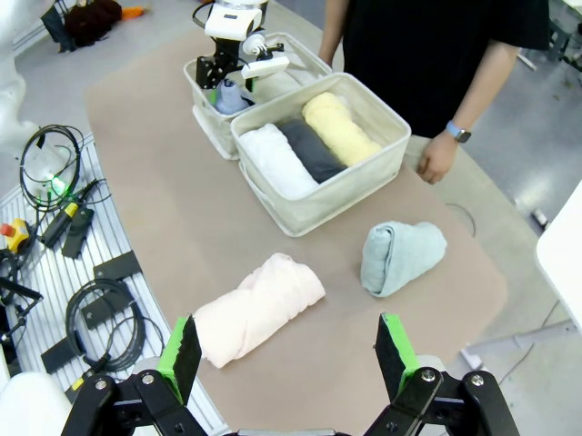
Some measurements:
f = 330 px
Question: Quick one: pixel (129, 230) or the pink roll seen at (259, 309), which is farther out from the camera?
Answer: pixel (129, 230)

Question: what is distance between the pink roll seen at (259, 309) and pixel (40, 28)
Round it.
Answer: 4.56 m

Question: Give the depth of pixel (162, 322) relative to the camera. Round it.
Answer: 0.70 m

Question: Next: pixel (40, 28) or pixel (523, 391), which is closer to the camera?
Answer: pixel (523, 391)

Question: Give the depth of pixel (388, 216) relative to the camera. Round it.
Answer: 0.65 m

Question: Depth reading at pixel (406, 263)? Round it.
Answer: 0.49 m

